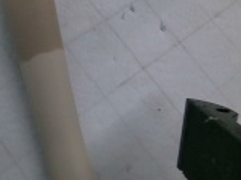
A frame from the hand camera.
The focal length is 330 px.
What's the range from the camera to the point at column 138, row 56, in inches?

5.1 inches

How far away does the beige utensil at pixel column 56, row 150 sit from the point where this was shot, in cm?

10.8 centimeters

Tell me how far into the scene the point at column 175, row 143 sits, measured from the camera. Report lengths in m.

0.125 meters

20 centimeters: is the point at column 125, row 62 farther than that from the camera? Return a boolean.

False

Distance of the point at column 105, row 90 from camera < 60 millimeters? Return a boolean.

False

